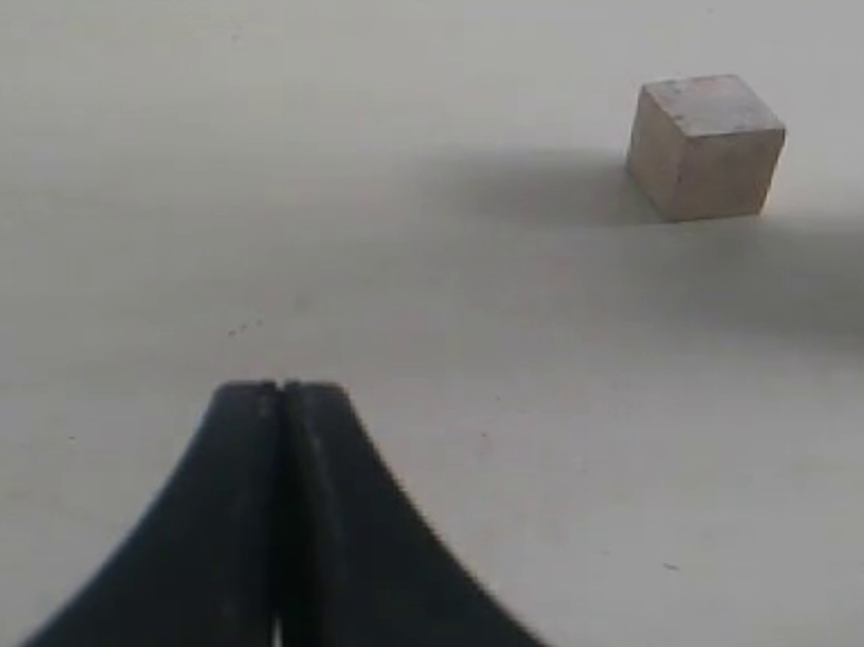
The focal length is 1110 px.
* **lateral correction for the tiny pale wood cube:** right
* **the tiny pale wood cube along-axis distance ahead of gripper:** 285 millimetres
